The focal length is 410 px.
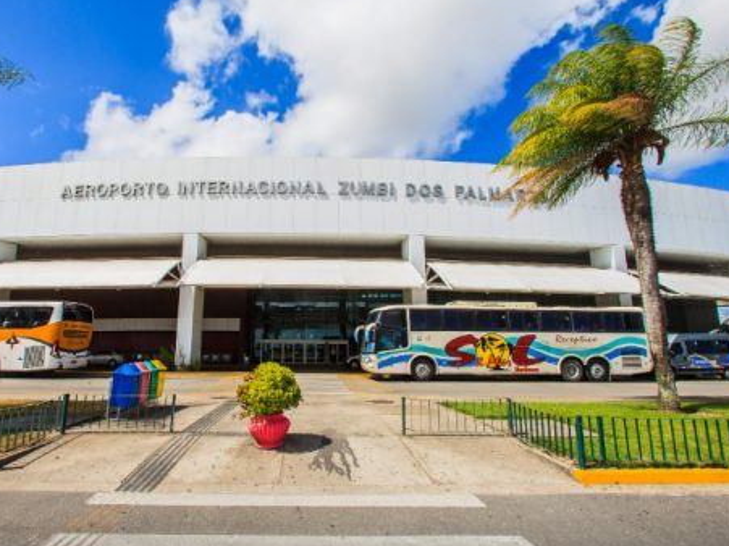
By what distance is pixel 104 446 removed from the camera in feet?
21.6

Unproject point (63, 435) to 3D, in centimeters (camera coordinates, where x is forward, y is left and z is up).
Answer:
(704, 574, -310)

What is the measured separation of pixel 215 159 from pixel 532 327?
2005 centimetres

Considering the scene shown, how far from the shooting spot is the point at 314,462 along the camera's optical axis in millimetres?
6419

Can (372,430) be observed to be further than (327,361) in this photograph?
No

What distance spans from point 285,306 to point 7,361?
1724 centimetres

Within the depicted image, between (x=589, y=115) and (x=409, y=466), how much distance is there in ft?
33.1

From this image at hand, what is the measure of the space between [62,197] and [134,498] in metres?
25.7

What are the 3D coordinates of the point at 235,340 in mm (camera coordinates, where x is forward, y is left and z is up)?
(29182, 9709, -4957)

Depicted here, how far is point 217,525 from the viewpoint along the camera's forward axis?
13.4ft

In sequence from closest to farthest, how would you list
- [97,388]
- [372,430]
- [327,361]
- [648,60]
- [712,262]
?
1. [372,430]
2. [648,60]
3. [97,388]
4. [327,361]
5. [712,262]

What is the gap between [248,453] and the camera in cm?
667

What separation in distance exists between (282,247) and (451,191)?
1154cm

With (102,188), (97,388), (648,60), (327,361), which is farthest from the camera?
(327,361)

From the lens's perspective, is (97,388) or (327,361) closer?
(97,388)

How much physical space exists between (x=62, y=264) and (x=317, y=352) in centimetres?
1792

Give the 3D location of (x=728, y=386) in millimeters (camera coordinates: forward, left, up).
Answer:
(19979, -15066, -4857)

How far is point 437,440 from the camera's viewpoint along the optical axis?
803 centimetres

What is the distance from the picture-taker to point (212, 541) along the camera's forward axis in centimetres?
372

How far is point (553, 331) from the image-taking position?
67.6 ft

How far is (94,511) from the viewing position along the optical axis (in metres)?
4.23

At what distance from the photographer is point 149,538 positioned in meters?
3.69

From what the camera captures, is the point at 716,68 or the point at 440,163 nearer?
the point at 716,68
